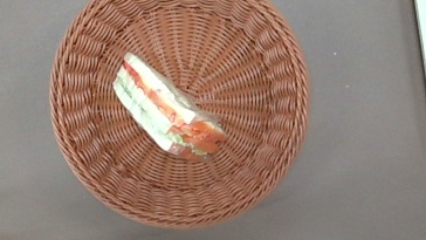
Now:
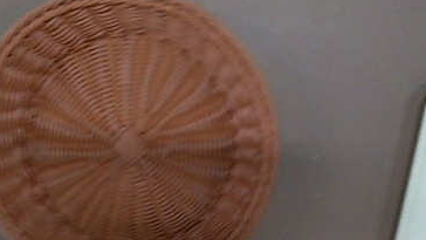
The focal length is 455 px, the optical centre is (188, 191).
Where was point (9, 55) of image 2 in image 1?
[67, 62]
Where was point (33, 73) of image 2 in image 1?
[87, 72]
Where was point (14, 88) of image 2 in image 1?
[77, 90]
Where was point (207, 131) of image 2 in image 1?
[239, 65]
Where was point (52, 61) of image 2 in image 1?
[97, 58]
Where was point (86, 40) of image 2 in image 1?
[117, 31]
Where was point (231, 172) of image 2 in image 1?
[271, 91]
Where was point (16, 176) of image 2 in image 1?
[103, 160]
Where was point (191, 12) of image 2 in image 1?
out of view
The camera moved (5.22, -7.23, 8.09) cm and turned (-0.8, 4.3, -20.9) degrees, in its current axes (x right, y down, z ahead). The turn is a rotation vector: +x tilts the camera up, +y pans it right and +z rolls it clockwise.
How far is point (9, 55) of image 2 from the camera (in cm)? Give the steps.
In image 1: (67, 62)
Lens distortion: small
Without the rotation = (67, 62) rotated by (0.8, -4.3, 20.9) degrees = (87, 11)
Disparity in x = 87 - 9 = 78 px
Pixels from centre = 87 - 188 = -101 px
Depth = (focal length × move right - pixels from centre × move ahead) / disparity = (455 × 5.22 - (-101) × 8.09) / 78 = (2375.1 - (-817.09)) / 78 = 3192.19 / 78 = 40.9 cm
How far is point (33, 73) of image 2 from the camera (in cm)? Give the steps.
In image 1: (87, 72)
Lens distortion: small
Without the rotation = (87, 72) rotated by (0.8, -4.3, 20.9) degrees = (102, 28)
Disparity in x = 102 - 33 = 69 px
Pixels from centre = 102 - 188 = -86 px
Depth = (focal length × move right - pixels from centre × move ahead) / disparity = (455 × 5.22 - (-86) × 8.09) / 69 = (2375.1 - (-695.74)) / 69 = 3070.84 / 69 = 44.5 cm
